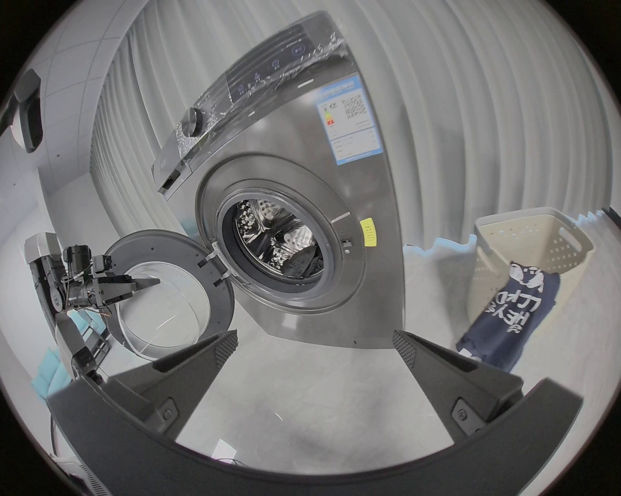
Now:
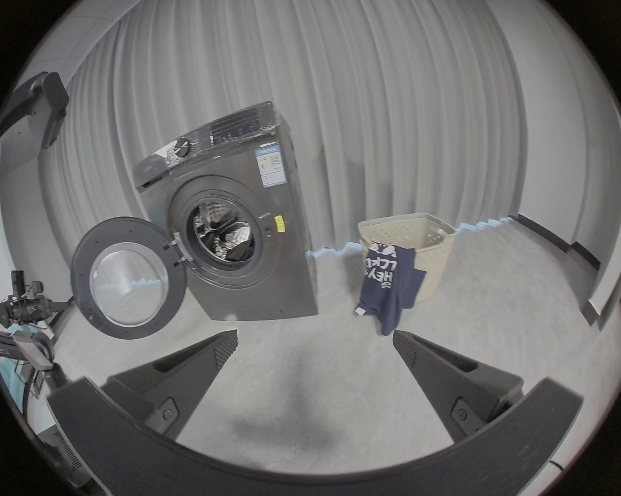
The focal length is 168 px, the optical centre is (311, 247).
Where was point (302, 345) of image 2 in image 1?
[378, 389]
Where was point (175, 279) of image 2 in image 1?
[218, 300]
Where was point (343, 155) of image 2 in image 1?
[431, 119]
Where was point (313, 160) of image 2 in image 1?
[391, 128]
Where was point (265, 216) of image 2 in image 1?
[341, 219]
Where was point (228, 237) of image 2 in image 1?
[287, 237]
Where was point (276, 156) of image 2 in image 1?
[356, 98]
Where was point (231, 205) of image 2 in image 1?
[281, 202]
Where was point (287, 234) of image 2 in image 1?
[381, 250]
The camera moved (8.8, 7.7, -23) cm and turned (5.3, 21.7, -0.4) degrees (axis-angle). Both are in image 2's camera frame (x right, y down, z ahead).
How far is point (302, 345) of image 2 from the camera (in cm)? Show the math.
Same point in image 1: (378, 389)
Lens distortion: too large to triangulate
Depth ≈ 64.5 cm
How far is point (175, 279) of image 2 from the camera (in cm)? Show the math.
Same point in image 1: (218, 300)
Lens distortion: too large to triangulate
Depth ≈ 54.7 cm
